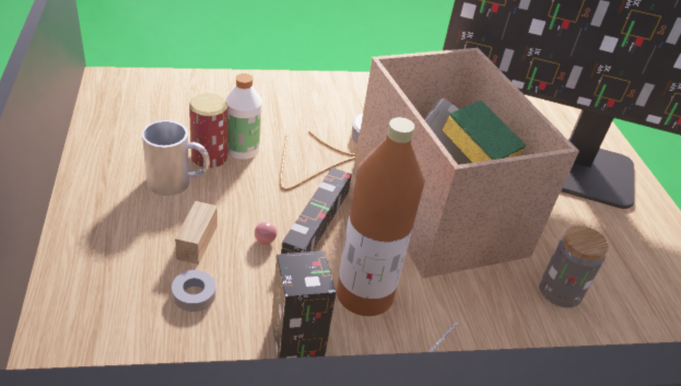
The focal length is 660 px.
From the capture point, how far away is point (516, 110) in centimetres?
108.4

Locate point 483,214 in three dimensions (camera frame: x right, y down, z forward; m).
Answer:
(0.211, 0.033, 0.993)

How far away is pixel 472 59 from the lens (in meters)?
1.180

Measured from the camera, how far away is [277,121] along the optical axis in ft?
4.332

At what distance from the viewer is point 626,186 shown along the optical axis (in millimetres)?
1276

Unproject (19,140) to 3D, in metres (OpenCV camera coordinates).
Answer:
(-0.448, -0.073, 0.908)

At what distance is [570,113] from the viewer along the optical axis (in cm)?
147.1

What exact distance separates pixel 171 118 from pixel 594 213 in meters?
0.810

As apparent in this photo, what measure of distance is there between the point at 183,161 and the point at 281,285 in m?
0.366

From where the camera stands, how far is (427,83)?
1.180m

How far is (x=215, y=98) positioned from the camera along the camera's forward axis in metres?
1.140

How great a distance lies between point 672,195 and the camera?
246.2 cm

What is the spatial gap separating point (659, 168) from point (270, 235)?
2030 millimetres

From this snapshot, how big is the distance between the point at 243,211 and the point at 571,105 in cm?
62.4

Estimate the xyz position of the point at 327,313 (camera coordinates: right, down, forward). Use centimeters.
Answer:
(-1.7, 15.3, 84.3)

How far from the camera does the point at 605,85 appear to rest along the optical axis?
119.3cm
